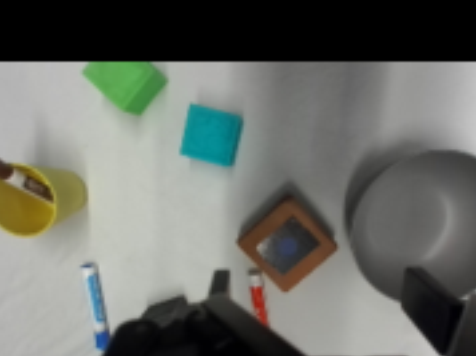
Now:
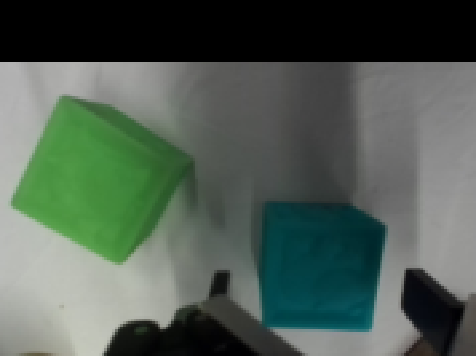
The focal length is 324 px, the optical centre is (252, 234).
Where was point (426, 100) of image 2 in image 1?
[283, 74]
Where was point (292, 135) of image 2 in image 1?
[217, 78]
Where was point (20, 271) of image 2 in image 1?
[69, 121]
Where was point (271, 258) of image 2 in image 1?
[188, 121]
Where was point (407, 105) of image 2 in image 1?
[274, 74]
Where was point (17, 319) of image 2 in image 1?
[61, 148]
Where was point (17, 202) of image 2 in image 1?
[85, 72]
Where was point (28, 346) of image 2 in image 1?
[63, 165]
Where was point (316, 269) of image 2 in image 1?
[207, 131]
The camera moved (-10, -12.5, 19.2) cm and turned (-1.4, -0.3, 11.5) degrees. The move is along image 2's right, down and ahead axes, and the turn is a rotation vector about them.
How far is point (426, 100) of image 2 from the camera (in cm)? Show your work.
In image 1: (283, 74)
Lens distortion: small
Corrected for the turn = (283, 74) rotated by (1.4, 0.3, -11.5) degrees = (251, 61)
Disparity in x = 251 - 426 = -175 px
Pixels from centre = 251 - 252 = -1 px
Depth = (focal length * move right - pixels from centre * move ahead) / disparity = (324 * (-10) - (-1) * 19.2) / (-175) = (-3240 - (-19.2)) / (-175) = -3220.8 / (-175) = 18.4 cm
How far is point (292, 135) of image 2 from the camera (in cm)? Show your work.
In image 1: (217, 78)
Lens distortion: small
Corrected for the turn = (217, 78) rotated by (1.4, 0.3, -11.5) degrees = (187, 78)
Disparity in x = 187 - 292 = -105 px
Pixels from centre = 187 - 252 = -65 px
Depth = (focal length * move right - pixels from centre * move ahead) / disparity = (324 * (-10) - (-65) * 19.2) / (-105) = (-3240 - (-1248)) / (-105) = -1992 / (-105) = 19.0 cm
